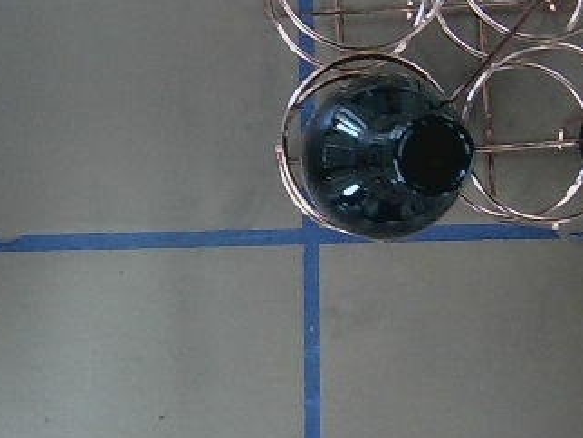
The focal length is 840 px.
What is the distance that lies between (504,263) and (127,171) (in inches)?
9.35

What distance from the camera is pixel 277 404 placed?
1.689ft

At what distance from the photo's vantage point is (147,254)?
1.678 ft

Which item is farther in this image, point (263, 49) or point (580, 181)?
point (263, 49)

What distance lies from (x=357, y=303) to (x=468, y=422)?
0.10m

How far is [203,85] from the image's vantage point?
1.673ft

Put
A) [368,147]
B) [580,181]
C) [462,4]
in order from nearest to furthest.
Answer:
[368,147]
[580,181]
[462,4]

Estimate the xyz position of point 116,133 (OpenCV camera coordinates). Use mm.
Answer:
(-104, -51, 509)

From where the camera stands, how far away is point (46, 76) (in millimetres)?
508

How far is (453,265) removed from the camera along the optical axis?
51.5 cm

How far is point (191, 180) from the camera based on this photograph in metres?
0.51

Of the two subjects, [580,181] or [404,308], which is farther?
[404,308]

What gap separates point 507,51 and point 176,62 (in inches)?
7.94

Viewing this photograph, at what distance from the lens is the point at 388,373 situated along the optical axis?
515 mm

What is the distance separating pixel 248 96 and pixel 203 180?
0.06 meters

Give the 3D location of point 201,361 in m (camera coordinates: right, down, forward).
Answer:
(-0.055, 0.087, 0.513)

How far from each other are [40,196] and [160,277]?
0.09 meters

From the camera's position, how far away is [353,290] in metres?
0.51

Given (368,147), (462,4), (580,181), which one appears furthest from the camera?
(462,4)

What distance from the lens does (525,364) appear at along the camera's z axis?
516mm

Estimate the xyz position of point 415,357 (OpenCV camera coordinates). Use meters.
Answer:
(0.077, 0.086, 0.515)

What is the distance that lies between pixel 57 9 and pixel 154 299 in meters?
0.18

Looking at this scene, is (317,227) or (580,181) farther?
(317,227)
